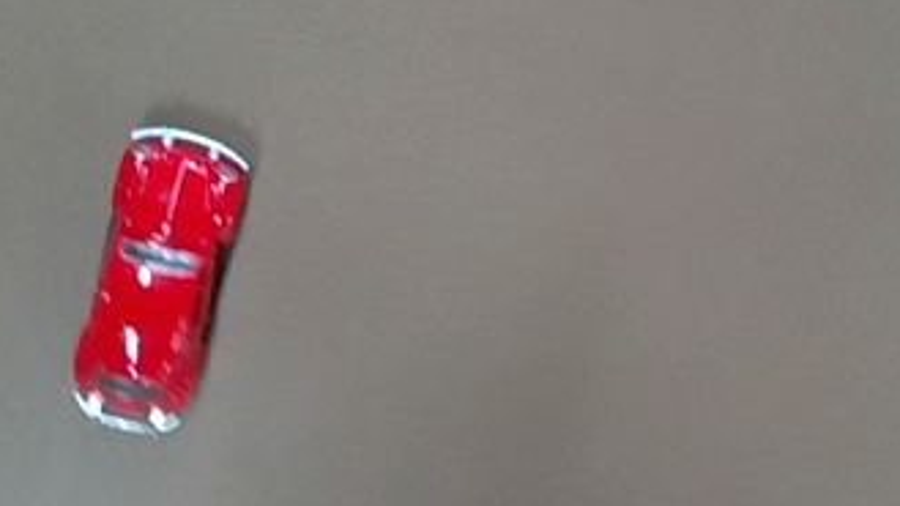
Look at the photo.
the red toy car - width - 4 centimetres
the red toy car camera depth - 39 centimetres
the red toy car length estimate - 12 centimetres
